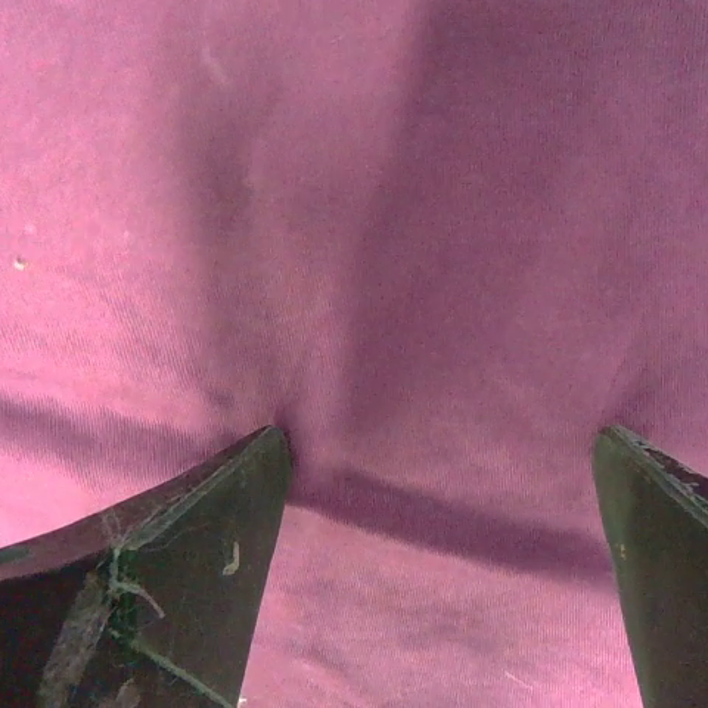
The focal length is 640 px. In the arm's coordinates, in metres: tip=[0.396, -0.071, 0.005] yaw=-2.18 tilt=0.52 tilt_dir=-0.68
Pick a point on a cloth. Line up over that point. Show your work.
Cloth: at (443, 232)
Spot straight below the gripper: (438, 430)
Error right in the image ≈ 0.002 m
Error up in the image ≈ 0.046 m
Image right, in the arm's axes = (cos(yaw), sin(yaw)) = (cos(-2.18), sin(-2.18)) = (-0.572, -0.820)
Image up, in the arm's axes = (-sin(yaw), cos(yaw)) = (0.820, -0.572)
Move = error right × image right + error up × image up = 0.002 × (-0.572, -0.820) + 0.046 × (0.820, -0.572) = (0.037, -0.028) m
Goal = tip + move = (0.396, -0.071) + (0.037, -0.028) = (0.433, -0.099) m
Distance to move = √(0.037² + (-0.028)²) = 0.046 m
Already lined up (within 0.02 m)? 0.046 ≥ 0.02, so no
